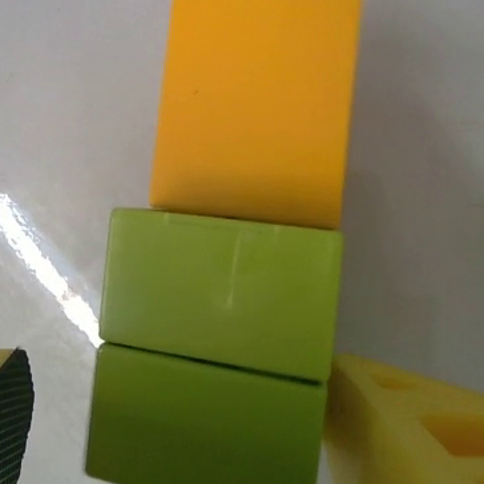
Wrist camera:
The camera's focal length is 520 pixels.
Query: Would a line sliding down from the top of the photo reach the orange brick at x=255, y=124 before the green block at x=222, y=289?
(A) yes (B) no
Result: (A)
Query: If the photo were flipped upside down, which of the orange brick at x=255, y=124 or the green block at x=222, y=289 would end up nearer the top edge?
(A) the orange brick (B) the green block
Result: (B)
